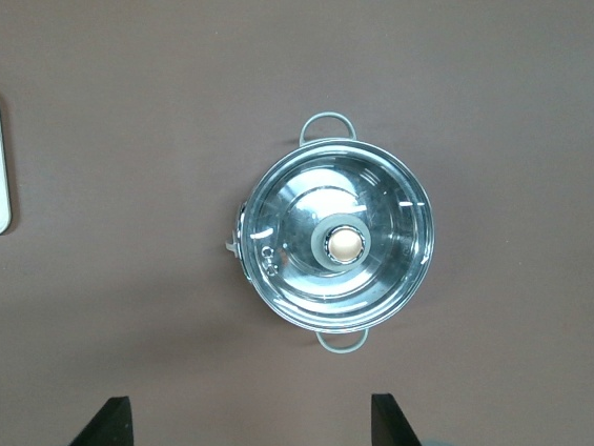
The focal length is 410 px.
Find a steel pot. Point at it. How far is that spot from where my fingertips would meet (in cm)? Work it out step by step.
Where the fingertips would meet: at (252, 402), depth ~ 16.4 cm
Steel pot: at (331, 242), depth ~ 45.6 cm
Forward = object depth - fingertip depth = 45.6 - 16.4 = 29.2 cm
Right of the fingertips ~ 7.0 cm
Down from the fingertips ~ -7.3 cm
Straight-line distance = sqrt(forward**2 + right**2 + down**2) = sqrt(29.2**2 + 7.0**2 + (-7.3)**2) = 30.9 cm
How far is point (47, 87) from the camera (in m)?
0.599
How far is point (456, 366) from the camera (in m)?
0.673
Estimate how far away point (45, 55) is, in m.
0.593
